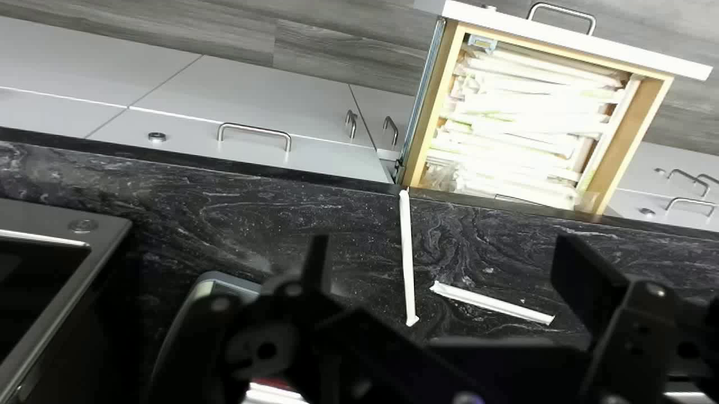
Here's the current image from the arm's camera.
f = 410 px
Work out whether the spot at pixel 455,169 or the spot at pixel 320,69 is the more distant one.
the spot at pixel 320,69

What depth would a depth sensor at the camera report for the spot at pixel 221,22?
110.4 centimeters

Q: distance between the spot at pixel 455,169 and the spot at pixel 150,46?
87.3 centimeters

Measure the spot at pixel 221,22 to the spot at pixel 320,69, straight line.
29.2 centimeters

